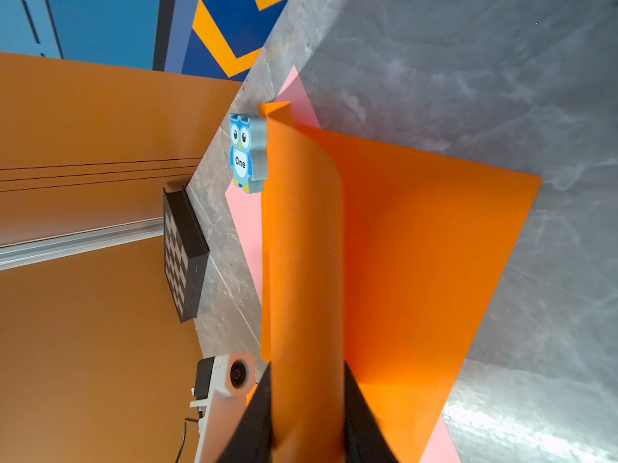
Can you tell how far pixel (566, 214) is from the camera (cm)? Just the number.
10.1
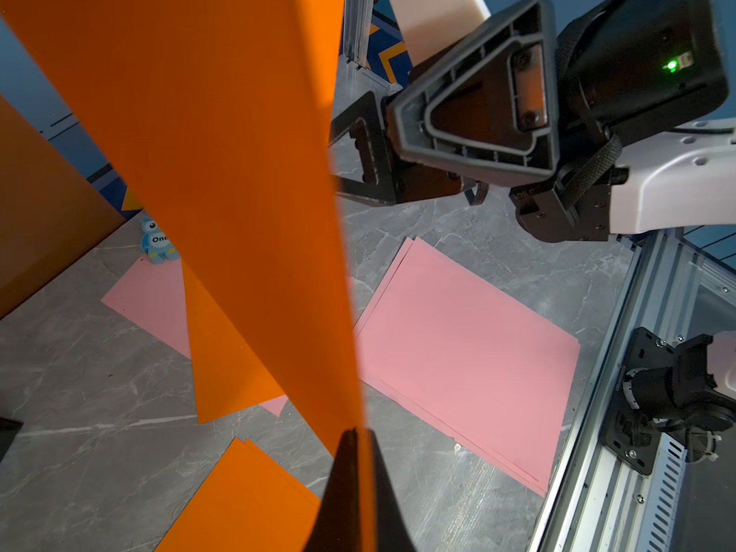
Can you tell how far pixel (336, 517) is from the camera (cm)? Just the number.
6.5
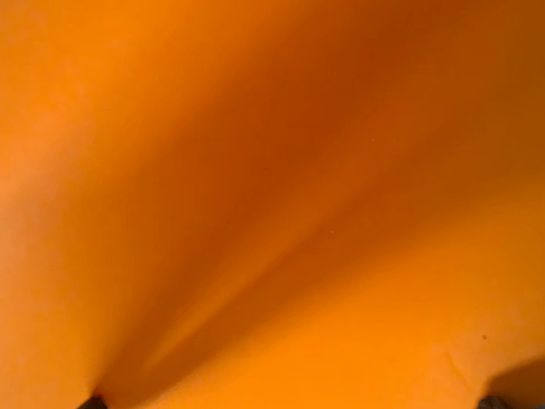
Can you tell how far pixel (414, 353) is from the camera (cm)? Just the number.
10.5
